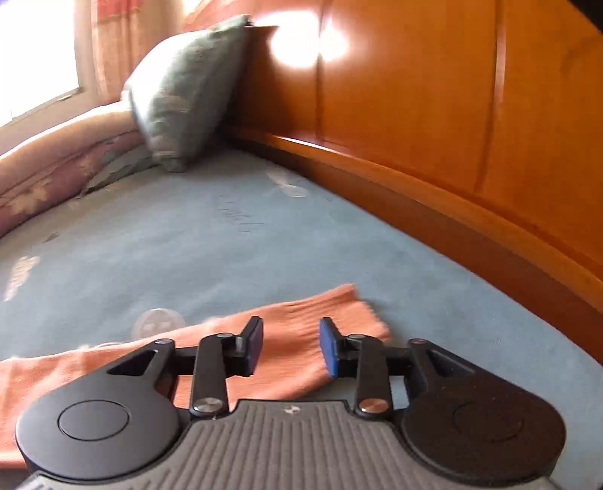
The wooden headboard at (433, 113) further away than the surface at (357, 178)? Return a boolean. False
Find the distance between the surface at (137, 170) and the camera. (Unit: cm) 61.1 centimeters from the camera.
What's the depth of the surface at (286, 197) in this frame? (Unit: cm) 38.1 centimeters or so.
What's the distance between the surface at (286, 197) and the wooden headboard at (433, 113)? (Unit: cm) The distance is about 22.2 centimeters.
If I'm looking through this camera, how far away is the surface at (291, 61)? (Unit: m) The depth is 0.385 meters.
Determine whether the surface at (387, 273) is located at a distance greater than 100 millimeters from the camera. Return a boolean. True
